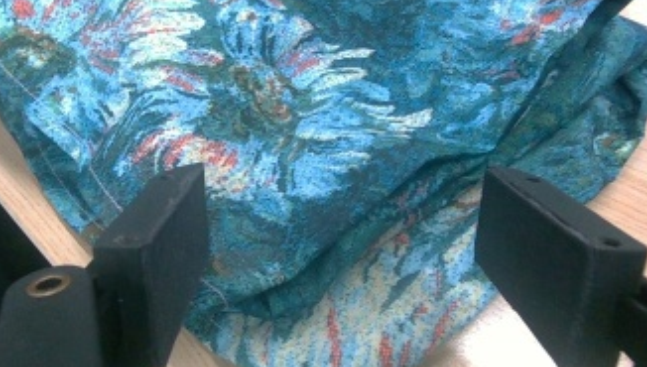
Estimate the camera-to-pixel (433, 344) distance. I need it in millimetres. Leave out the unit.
123

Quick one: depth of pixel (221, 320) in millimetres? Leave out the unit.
130

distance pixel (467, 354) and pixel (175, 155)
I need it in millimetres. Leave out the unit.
101

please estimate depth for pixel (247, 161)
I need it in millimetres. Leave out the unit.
133

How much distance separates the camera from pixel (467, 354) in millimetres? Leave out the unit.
124

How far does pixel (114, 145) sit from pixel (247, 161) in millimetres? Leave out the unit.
42

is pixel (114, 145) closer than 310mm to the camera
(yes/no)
Yes.

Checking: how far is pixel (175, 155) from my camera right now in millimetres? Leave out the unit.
127

